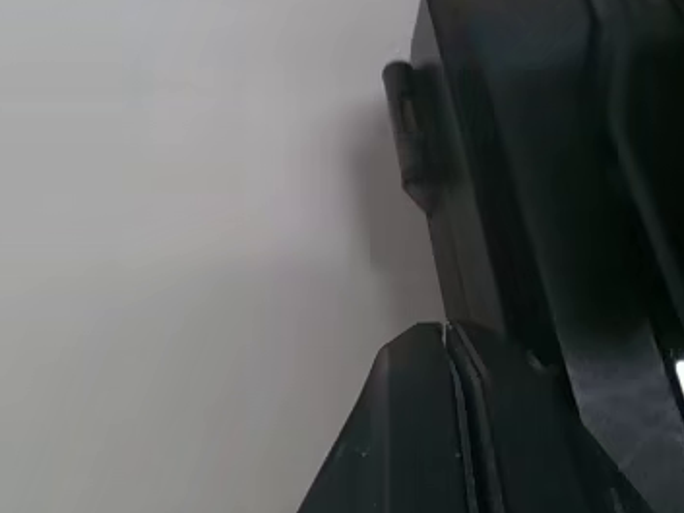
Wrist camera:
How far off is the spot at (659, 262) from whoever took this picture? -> 10.5 cm
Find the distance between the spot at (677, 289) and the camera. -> 10.3 cm
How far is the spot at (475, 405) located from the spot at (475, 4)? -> 8.4 cm
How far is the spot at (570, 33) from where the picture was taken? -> 13.0 cm
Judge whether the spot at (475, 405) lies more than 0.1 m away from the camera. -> No
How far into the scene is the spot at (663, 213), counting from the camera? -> 11.0 cm
